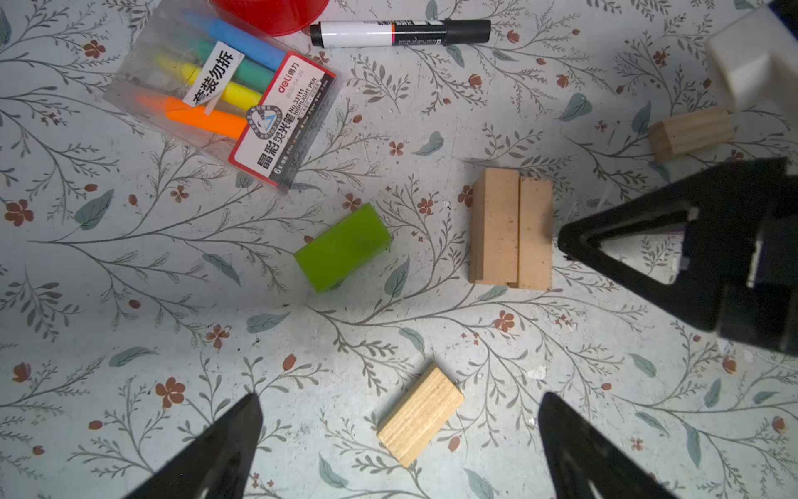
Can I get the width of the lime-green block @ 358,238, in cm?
3.1 cm
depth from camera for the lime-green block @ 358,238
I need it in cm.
18.9 cm
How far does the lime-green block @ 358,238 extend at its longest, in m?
0.060 m
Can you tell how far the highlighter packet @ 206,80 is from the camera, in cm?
20.2 cm
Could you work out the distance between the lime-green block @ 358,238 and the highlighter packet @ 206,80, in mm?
155 mm
